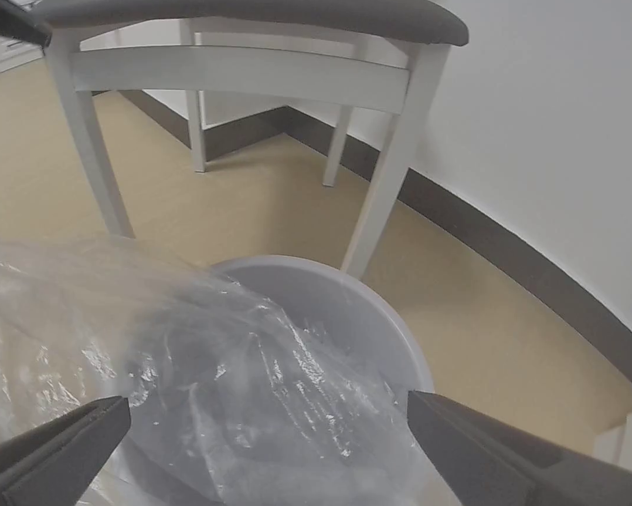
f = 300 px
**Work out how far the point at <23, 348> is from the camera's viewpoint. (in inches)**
13.5 inches

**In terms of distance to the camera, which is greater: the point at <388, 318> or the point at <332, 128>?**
The point at <332, 128>

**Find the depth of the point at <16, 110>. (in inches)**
34.5 inches

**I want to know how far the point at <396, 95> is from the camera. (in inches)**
9.5 inches

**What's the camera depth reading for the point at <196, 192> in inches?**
26.1 inches

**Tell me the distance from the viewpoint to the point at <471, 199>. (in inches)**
25.2 inches

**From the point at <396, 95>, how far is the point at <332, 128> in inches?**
22.8 inches

